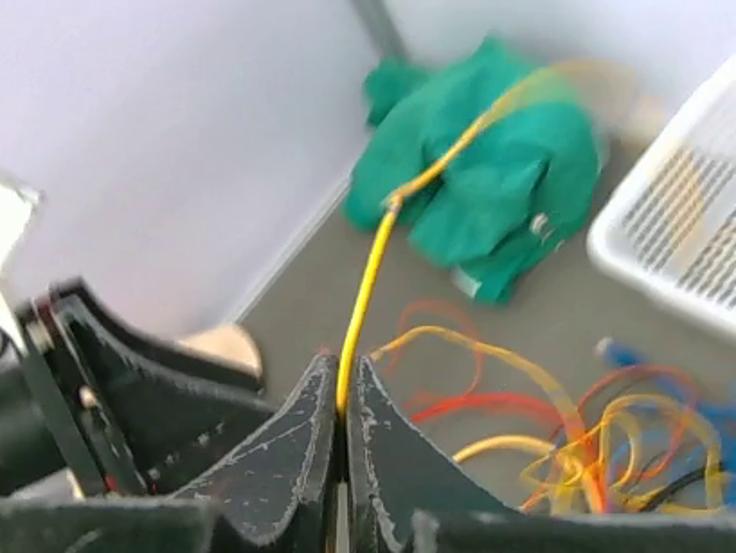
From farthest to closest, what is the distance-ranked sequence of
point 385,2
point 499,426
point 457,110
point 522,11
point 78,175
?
point 385,2, point 522,11, point 78,175, point 457,110, point 499,426

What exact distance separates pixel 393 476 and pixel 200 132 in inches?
30.43

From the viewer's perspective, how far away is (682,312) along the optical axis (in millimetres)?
617

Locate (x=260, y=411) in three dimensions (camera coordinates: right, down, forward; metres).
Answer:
(-0.048, 0.060, 0.316)

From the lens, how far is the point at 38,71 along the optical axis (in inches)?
26.23

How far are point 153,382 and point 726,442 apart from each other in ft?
1.467

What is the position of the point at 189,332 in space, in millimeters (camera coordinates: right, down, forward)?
(-225, 70, 889)

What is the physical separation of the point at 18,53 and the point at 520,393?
1.837 ft

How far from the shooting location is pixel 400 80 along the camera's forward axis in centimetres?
87.8

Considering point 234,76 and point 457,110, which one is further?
point 234,76

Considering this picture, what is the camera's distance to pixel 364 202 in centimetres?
79.8

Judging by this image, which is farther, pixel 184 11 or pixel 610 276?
pixel 184 11

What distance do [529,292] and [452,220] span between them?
0.105 metres

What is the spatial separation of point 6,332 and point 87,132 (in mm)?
486

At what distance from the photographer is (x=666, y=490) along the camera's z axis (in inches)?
21.02

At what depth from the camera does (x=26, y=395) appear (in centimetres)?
28.5

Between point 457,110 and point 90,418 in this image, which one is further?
point 457,110

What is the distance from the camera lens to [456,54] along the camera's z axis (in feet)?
2.969

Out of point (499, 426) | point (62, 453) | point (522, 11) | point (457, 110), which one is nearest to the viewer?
point (62, 453)

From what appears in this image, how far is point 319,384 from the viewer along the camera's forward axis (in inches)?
4.79

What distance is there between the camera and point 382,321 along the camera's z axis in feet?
2.477

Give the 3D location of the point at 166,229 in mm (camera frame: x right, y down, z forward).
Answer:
(-235, -55, 819)

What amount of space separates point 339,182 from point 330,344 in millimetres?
265
